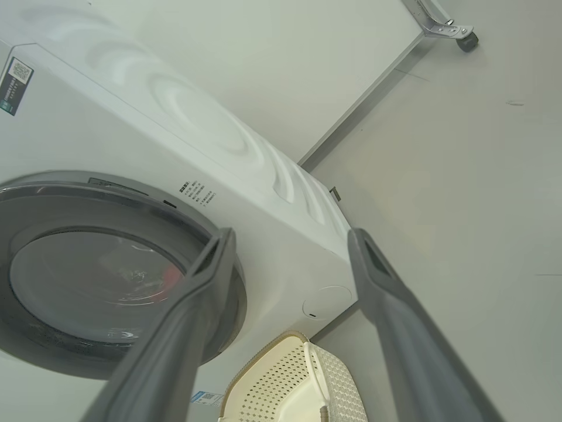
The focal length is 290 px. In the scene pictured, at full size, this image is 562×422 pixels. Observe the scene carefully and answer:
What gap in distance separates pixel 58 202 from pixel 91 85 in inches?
5.94

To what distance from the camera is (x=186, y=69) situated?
857mm

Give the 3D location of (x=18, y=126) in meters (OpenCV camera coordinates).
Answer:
(-0.295, -0.095, 0.318)

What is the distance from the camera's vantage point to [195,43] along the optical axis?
2.715 ft

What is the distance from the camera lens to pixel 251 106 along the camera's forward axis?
942 millimetres

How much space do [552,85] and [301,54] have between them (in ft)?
2.012

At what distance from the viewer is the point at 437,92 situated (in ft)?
2.641

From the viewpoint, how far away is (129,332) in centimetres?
58.6

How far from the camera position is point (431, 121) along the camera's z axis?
761 millimetres

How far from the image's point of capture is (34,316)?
0.505 meters

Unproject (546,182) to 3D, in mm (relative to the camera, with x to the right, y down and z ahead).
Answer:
(430, -47, 455)

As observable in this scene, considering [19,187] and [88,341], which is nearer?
[19,187]

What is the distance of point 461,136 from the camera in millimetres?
653

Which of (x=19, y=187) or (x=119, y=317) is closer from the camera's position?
(x=19, y=187)

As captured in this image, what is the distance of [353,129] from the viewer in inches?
42.27

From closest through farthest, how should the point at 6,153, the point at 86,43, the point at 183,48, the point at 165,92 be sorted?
the point at 6,153 → the point at 86,43 → the point at 165,92 → the point at 183,48

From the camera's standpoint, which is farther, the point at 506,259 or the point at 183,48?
the point at 183,48

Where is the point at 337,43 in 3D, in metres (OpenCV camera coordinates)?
(0.166, -0.494, 0.877)

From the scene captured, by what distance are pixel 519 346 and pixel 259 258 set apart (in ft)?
1.309

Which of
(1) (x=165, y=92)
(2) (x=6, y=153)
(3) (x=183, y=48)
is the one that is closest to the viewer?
(2) (x=6, y=153)

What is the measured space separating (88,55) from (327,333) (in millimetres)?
671

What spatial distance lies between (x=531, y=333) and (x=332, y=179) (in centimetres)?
71.3

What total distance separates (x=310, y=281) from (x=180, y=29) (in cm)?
75.5
